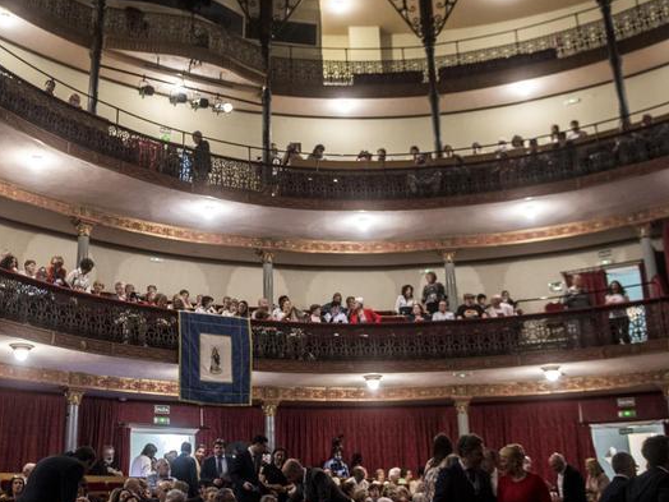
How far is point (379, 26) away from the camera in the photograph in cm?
2349

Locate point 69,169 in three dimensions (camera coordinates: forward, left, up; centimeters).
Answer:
(1474, 512, 158)

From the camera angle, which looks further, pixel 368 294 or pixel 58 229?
pixel 368 294

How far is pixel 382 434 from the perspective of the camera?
18337 mm

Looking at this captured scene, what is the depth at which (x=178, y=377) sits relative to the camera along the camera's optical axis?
49.0 feet

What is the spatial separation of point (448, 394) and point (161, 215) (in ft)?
25.0

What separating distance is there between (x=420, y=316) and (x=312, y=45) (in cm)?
950

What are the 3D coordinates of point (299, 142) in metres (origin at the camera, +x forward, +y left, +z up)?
(21.57, 0.99, 3.00)

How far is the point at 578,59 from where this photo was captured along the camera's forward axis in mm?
20517

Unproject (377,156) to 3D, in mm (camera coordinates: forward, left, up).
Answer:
(22005, -1173, 2638)

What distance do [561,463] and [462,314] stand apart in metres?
8.28

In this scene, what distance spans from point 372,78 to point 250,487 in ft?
51.2

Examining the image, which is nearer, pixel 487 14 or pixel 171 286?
pixel 171 286

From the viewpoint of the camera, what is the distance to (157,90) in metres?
19.9

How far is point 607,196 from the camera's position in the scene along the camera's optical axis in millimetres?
17474

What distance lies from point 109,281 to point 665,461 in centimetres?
1495

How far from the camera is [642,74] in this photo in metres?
20.8

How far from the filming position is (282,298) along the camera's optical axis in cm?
1686

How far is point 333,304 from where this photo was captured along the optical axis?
1735 cm

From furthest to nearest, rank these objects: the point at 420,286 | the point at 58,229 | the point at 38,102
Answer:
1. the point at 420,286
2. the point at 58,229
3. the point at 38,102

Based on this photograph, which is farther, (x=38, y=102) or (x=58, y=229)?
(x=58, y=229)

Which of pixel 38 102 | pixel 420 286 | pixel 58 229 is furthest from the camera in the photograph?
pixel 420 286

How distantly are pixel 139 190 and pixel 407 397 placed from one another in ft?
25.0
